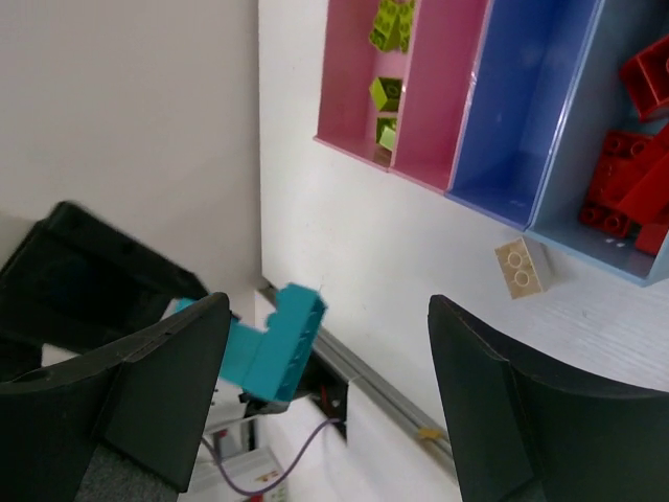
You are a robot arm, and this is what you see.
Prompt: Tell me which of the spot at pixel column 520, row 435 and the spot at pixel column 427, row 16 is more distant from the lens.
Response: Of the spot at pixel column 520, row 435 and the spot at pixel column 427, row 16, the camera is farther from the spot at pixel column 427, row 16.

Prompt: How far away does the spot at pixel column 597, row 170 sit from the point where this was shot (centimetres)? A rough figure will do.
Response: The camera sees the spot at pixel column 597, row 170 at a depth of 27 centimetres.

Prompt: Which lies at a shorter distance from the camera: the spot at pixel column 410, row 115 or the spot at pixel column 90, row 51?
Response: Of the spot at pixel column 90, row 51 and the spot at pixel column 410, row 115, the one nearer the lens is the spot at pixel column 410, row 115.

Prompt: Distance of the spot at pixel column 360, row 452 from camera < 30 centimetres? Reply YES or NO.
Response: NO.

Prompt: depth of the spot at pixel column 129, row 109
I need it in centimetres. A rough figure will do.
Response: In this image, the depth of the spot at pixel column 129, row 109 is roughly 71 centimetres.

